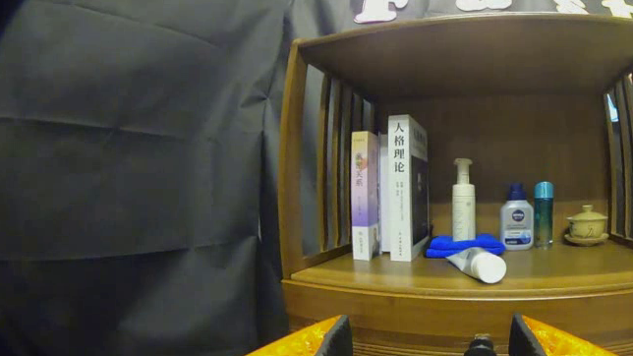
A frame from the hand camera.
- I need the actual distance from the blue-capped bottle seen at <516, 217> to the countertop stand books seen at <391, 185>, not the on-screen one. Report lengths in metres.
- 0.230m
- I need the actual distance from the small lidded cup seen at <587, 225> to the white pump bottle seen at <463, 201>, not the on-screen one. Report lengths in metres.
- 0.238m
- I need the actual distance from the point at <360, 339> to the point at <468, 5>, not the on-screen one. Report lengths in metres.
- 1.417m
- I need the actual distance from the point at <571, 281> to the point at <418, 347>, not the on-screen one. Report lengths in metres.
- 0.208m
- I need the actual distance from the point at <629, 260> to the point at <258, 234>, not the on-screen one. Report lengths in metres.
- 0.919m
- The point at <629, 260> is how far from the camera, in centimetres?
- 27.6cm
